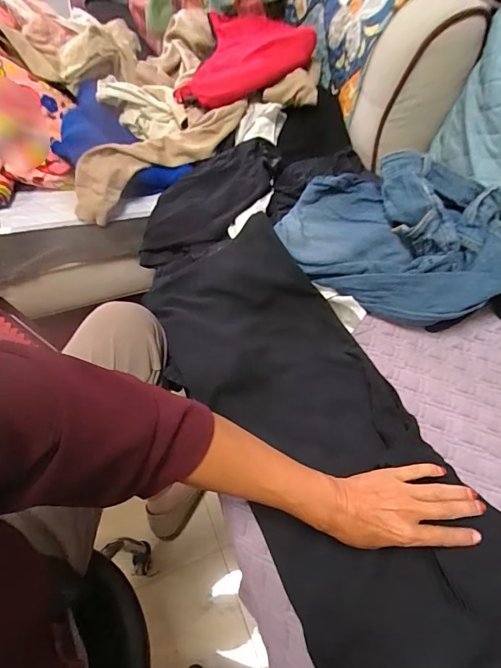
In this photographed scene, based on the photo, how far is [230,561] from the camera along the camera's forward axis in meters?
0.802

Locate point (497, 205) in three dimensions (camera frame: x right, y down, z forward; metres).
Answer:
(0.340, -0.176, 0.531)

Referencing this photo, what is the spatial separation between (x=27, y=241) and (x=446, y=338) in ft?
2.623

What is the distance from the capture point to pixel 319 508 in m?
0.391

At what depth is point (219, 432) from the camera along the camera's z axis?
38.2 cm

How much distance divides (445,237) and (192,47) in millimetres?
962

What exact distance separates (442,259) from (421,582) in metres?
0.409

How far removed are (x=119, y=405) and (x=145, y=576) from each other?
26.13 inches

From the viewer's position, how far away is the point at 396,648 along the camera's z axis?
39.3 centimetres

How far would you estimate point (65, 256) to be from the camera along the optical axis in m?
0.800

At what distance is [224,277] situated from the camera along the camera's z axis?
65.2 centimetres

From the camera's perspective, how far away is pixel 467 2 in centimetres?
62.2

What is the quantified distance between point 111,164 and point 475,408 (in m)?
0.771

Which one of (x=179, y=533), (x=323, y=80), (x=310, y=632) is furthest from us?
(x=323, y=80)

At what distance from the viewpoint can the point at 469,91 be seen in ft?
2.219

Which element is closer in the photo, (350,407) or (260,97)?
(350,407)

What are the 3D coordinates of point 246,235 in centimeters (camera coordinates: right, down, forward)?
(-0.6, -16.5, 66.8)

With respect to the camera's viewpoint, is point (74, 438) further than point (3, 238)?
No

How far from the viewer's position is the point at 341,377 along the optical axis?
1.830 feet

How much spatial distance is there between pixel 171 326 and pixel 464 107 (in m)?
0.652

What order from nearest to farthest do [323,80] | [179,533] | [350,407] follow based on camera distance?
1. [350,407]
2. [179,533]
3. [323,80]

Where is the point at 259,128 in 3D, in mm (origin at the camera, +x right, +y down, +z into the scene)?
(20, -437, 849)

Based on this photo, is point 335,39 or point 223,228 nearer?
point 223,228
